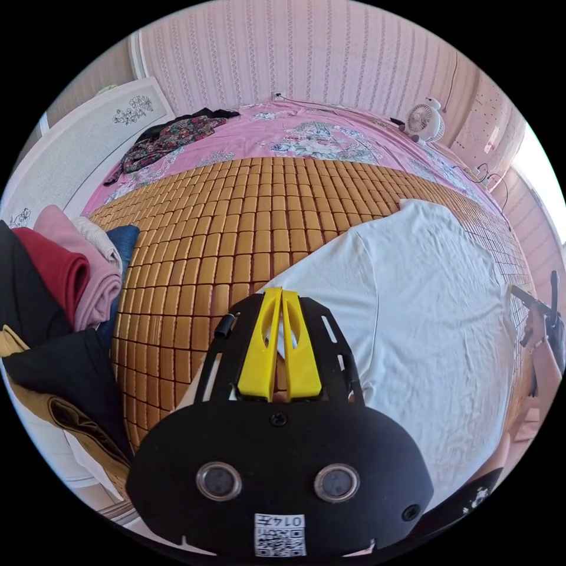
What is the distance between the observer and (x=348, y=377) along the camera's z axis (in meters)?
0.065

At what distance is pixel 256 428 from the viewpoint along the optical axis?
0.138 feet

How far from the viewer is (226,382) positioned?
0.196 feet

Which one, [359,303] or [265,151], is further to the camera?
[265,151]

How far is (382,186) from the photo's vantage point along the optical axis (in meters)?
0.284

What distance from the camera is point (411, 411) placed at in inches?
5.26

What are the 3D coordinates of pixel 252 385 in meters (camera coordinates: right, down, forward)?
(-0.014, 0.039, 0.060)

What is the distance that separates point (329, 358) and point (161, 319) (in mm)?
211

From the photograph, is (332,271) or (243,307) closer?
(243,307)

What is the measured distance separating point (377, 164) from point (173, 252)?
0.511m

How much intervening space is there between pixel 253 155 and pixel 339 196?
24.6cm

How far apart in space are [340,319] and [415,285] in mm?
133

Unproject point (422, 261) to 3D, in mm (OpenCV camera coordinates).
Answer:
(220, -44, 211)

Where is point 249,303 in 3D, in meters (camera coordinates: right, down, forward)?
(-0.023, 0.009, 0.102)

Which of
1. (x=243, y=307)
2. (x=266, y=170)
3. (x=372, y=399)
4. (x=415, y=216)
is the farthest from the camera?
(x=266, y=170)

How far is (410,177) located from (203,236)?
52.5 centimetres

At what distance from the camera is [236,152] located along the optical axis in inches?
13.31

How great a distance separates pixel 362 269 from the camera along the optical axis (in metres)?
0.198

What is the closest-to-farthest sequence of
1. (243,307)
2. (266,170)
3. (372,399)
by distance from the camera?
1. (243,307)
2. (372,399)
3. (266,170)

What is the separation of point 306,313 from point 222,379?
0.057 m

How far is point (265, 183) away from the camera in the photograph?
0.893 ft

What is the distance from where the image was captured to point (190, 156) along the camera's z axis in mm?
359
